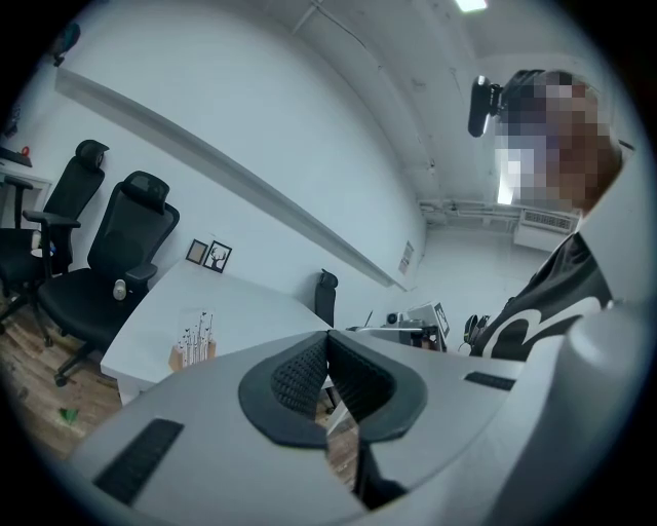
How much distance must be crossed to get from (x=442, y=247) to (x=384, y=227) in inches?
68.34

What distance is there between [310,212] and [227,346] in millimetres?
1027

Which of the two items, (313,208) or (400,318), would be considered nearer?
(400,318)

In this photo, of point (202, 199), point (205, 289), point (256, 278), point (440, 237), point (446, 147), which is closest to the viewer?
point (205, 289)

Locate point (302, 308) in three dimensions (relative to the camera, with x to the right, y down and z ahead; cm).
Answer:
(-18.7, 35.0, 110.3)

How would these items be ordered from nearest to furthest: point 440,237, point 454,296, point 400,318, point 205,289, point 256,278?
point 400,318 < point 205,289 < point 256,278 < point 454,296 < point 440,237

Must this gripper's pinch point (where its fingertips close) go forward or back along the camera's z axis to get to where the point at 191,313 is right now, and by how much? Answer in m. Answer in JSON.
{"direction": "forward", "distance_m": 0.121}

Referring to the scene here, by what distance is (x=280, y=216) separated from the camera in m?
1.158

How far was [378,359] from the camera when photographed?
7.0 cm

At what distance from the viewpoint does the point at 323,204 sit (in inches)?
48.29

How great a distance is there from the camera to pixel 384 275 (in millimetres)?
2213

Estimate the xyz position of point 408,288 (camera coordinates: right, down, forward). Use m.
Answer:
(1.494, 0.505, 2.680)

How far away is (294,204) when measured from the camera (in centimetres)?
110.5

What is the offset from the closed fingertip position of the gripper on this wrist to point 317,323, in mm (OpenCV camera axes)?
(-71, 337, 824)

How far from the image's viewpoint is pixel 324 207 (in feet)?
4.063

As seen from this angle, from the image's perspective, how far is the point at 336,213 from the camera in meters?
1.326

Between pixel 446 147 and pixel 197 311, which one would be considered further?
pixel 446 147

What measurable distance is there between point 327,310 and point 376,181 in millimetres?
1497

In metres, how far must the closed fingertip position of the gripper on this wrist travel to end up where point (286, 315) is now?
0.790

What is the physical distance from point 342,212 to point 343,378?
138.7cm

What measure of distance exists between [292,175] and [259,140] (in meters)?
0.328

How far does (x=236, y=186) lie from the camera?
35.97 inches

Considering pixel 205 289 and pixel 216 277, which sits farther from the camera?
pixel 216 277

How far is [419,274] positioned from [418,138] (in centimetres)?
231.6

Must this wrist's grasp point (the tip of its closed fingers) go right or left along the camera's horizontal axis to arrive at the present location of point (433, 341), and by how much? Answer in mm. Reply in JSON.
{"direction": "right", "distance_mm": 136}

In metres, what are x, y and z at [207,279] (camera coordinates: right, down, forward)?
(-0.653, 0.103, 0.720)

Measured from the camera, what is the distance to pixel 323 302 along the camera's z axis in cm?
134.6
